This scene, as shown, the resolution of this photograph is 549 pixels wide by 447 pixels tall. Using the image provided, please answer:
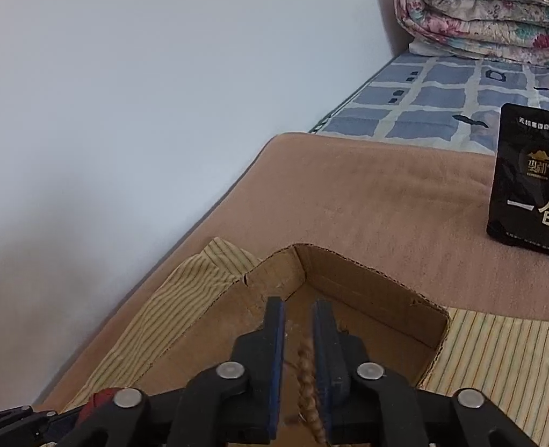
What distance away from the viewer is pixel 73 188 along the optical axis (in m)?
0.349

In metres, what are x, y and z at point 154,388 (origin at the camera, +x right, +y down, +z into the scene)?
(-0.105, 0.142, 0.248)

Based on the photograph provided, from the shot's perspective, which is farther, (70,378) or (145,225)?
(145,225)

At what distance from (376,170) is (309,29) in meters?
0.372

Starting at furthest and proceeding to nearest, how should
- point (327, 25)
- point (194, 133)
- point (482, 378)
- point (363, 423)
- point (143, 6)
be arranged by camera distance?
point (327, 25) > point (194, 133) > point (143, 6) > point (482, 378) > point (363, 423)

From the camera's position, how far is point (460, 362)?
230 millimetres

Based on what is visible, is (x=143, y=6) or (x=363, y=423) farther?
(x=143, y=6)

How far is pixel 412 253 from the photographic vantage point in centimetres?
33.7

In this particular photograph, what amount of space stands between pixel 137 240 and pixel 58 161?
0.159 m

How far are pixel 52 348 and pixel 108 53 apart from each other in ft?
1.273

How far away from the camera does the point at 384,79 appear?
0.799 meters

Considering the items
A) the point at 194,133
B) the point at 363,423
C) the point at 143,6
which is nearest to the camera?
the point at 363,423

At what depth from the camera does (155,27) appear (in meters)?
0.370

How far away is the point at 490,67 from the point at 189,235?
887 millimetres

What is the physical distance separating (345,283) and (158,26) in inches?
15.77

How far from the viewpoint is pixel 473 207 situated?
1.165 feet

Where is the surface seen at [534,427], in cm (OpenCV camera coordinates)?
(19.9, 16.2, 15.9)

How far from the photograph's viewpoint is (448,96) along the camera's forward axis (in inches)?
24.60

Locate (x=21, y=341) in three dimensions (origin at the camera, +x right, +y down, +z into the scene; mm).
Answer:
(-328, 151, 313)

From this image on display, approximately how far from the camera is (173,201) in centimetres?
47.1

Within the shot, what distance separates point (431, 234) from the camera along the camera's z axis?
1.142ft

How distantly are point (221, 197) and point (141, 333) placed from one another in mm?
263

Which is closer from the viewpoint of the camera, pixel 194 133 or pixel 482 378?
pixel 482 378
